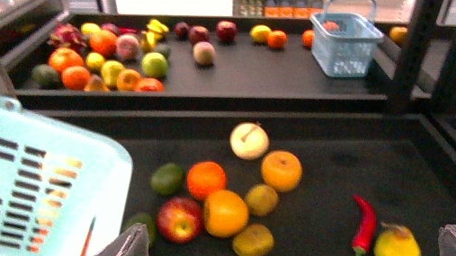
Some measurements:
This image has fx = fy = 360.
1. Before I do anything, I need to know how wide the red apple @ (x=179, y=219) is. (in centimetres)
8.0 centimetres
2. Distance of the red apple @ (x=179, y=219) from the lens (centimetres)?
62.5 centimetres
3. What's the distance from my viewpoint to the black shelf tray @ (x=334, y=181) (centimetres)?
83.0 centimetres
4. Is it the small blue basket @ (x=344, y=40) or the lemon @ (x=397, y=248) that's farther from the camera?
the small blue basket
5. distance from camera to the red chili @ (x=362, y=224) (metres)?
0.694 metres
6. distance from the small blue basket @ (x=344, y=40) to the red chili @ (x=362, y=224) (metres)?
0.842 metres
